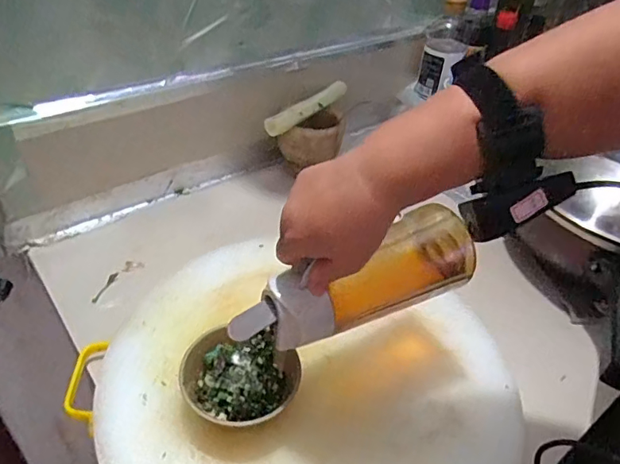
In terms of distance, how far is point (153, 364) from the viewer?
1.644 ft

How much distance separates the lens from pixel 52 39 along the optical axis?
0.577m

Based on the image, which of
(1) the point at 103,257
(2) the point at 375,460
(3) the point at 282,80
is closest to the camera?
(2) the point at 375,460

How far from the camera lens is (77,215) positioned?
0.697 m

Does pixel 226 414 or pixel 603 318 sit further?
pixel 603 318

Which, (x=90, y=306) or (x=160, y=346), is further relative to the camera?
(x=90, y=306)

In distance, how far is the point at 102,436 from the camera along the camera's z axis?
0.440 m

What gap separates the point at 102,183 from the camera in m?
0.763

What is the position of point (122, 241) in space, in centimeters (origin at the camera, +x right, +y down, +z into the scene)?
(-25.3, 1.2, 67.6)

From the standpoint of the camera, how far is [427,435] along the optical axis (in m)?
0.466

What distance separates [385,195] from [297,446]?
0.258 meters

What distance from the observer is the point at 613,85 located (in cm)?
28.2

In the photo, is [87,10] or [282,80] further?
[282,80]

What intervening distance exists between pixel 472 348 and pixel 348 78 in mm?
537

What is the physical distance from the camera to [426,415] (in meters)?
0.482

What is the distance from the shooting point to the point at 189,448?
438 millimetres

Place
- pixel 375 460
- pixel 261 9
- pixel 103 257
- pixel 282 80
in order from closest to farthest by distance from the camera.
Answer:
pixel 375 460
pixel 103 257
pixel 261 9
pixel 282 80

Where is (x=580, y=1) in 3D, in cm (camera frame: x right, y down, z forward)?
(53.4, -45.4, 98.6)

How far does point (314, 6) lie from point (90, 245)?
1.586 feet

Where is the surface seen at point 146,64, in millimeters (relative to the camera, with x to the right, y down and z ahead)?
(-214, -219, 655)

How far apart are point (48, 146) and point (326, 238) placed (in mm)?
538

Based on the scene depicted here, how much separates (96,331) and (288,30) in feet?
1.687

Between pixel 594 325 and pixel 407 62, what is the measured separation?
22.80 inches
